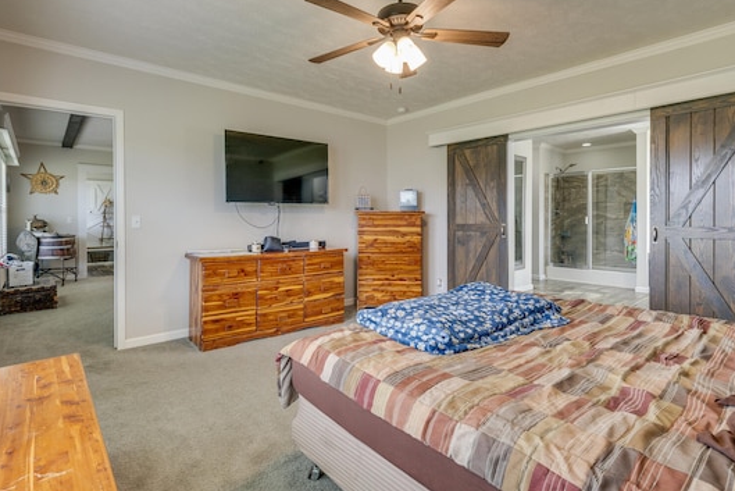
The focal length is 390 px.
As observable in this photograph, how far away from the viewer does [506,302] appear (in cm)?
211

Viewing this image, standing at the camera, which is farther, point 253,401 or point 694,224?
point 694,224

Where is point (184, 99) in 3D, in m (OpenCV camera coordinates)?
(-1.81, -1.44, 3.69)

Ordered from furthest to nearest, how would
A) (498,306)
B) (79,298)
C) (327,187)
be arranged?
(79,298), (327,187), (498,306)

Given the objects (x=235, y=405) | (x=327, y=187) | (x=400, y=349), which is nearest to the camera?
(x=400, y=349)

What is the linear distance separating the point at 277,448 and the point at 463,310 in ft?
3.95

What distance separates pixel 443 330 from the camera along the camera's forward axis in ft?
5.36

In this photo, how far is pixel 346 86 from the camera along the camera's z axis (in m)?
4.09

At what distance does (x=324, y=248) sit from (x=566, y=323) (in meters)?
2.91

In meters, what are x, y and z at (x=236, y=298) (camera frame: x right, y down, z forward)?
(-1.24, 0.49, 3.62)

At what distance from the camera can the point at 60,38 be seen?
289cm

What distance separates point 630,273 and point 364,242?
4784 mm

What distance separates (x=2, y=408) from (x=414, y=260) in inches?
159

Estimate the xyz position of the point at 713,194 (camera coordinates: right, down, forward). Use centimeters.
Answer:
(261, -40, 308)

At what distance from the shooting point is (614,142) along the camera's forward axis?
6868 mm

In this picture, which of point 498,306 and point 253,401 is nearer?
point 498,306

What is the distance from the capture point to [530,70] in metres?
3.71

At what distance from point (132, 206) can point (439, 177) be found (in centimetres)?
345

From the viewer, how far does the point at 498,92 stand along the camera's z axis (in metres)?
4.25

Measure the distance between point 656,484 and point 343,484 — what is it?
1.07m

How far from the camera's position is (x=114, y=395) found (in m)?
2.58

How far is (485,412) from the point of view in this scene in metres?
1.13

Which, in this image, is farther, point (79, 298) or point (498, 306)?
point (79, 298)
